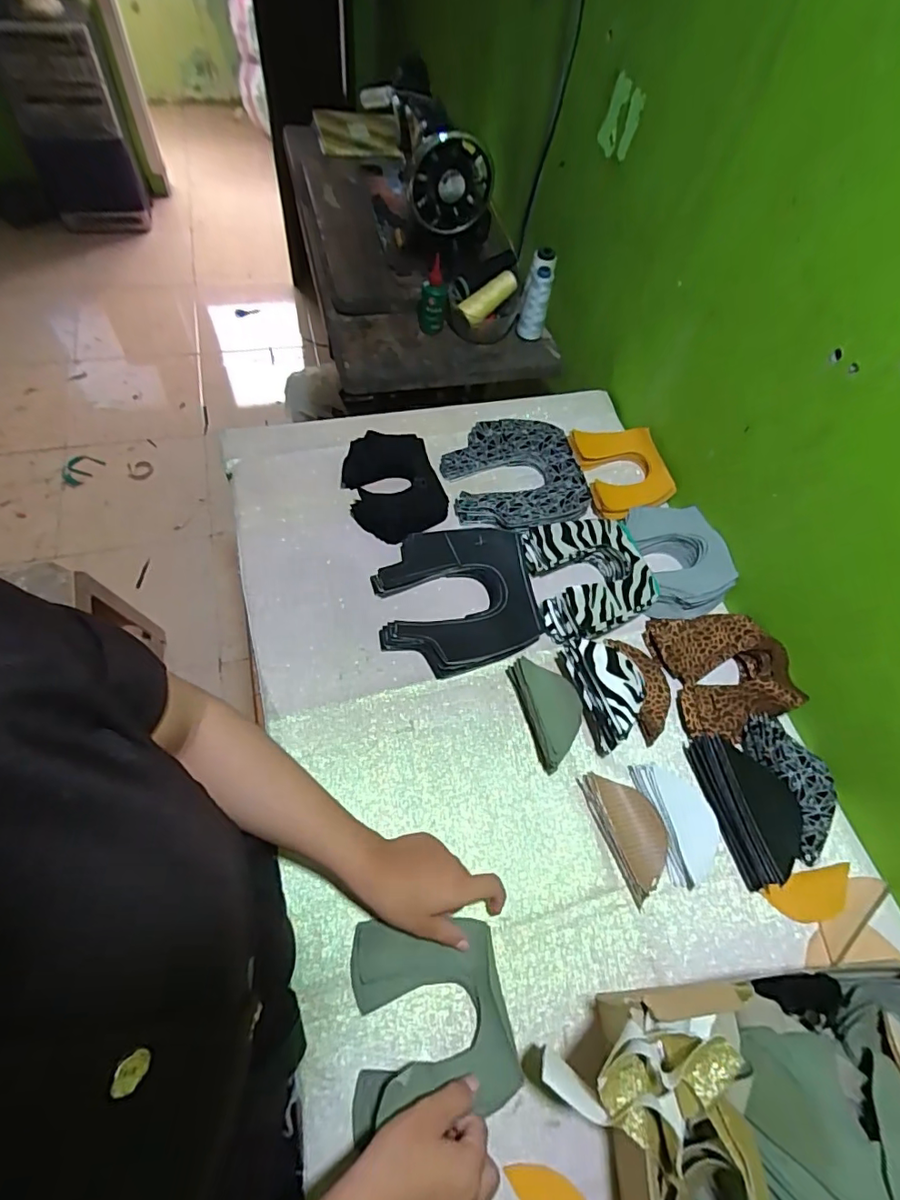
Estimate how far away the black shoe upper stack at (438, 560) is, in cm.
64.9
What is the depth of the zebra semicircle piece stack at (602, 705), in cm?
59.2
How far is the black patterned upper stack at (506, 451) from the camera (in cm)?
76.2
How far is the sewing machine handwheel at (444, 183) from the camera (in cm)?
84.3
